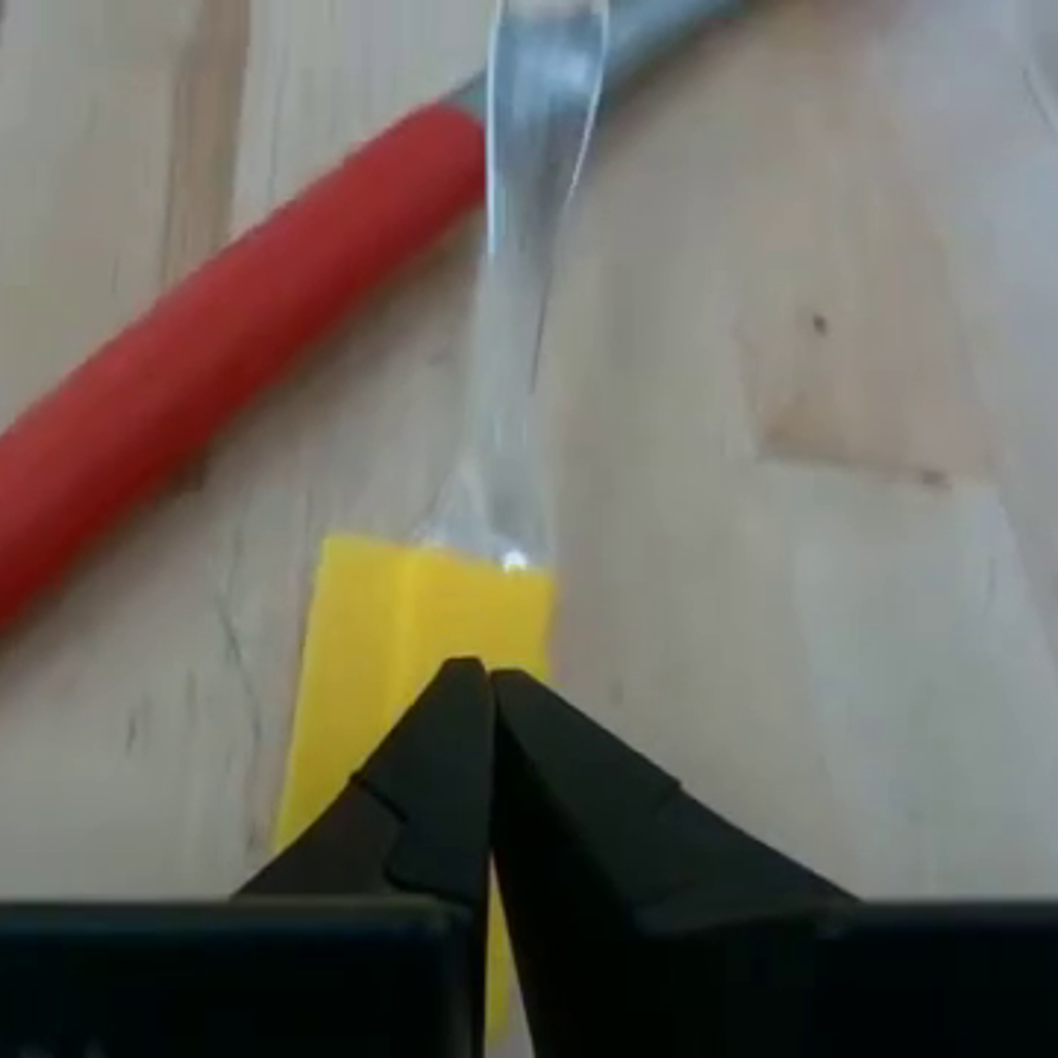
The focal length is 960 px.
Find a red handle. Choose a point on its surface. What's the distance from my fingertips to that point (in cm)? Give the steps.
Where the fingertips would meet: at (487, 704), depth ≈ 11.0 cm
Red handle: at (113, 430), depth ≈ 12.1 cm
Ahead = object depth - fingertip depth = 12.1 - 11.0 = 1.1 cm
Right of the fingertips ≈ -4.6 cm
Down from the fingertips ≈ -3.3 cm
Total distance = sqrt(ahead^2 + right^2 + down^2) = sqrt(1.1^2 + (-4.6)^2 + (-3.3)^2) = 5.8 cm
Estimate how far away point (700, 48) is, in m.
0.20
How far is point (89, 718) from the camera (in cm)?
12.1
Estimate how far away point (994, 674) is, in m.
0.15
